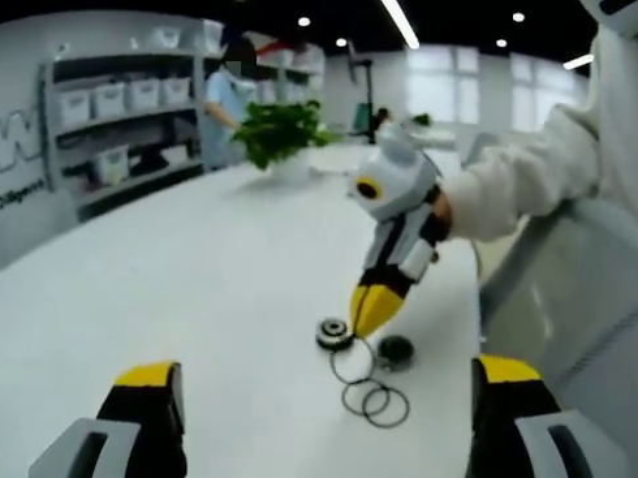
Seen from the camera, point (244, 464) lies at a depth of 16 centimeters.
Seen from the camera, point (125, 42) lies at a depth of 138 centimeters.
Seen from the camera, point (542, 99) lies at a depth of 339 centimeters.
Seen from the camera, point (393, 246) lies at a depth of 27 centimeters.
